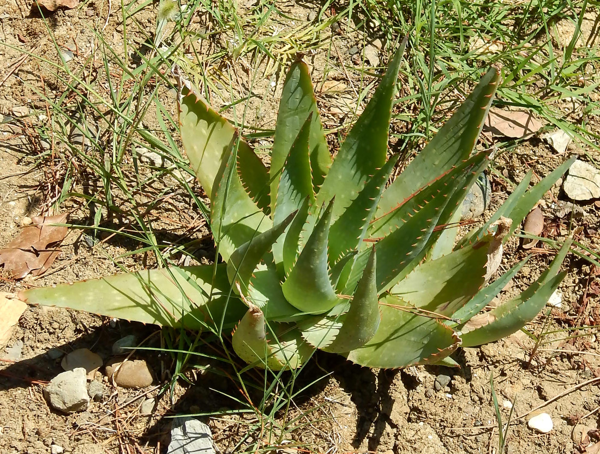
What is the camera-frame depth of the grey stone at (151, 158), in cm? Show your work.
Opposite edges: (135, 149), (170, 165)
Real size parallel to the image plane ≈ 4.9 cm
Size in pixels = √((170 − 135)² + (165 − 149)²) = 38 px
Focal length ≈ 1040 px
Distance from the camera = focal length × real size ÷ size in pixels = 1040 × 4.9 ÷ 38 = 134.1 cm
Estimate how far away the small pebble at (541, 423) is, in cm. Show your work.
Opposite edges: (527, 423), (553, 423)
Real size parallel to the image plane ≈ 2.9 cm
Size in pixels = 553 − 527 = 26 px
Distance from the camera = focal length × real size ÷ size in pixels = 1040 × 2.9 ÷ 26 = 116.0 cm
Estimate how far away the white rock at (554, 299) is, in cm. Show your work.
Opposite edges: (556, 289), (556, 307)
Real size parallel to the image plane ≈ 2.2 cm
Size in pixels = 307 − 289 = 18 px
Distance from the camera = focal length × real size ÷ size in pixels = 1040 × 2.2 ÷ 18 = 127.1 cm
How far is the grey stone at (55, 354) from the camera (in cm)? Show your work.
Opposite edges: (46, 353), (64, 353)
Real size parallel to the image plane ≈ 1.9 cm
Size in pixels = 64 − 46 = 18 px
Distance from the camera = focal length × real size ÷ size in pixels = 1040 × 1.9 ÷ 18 = 109.8 cm
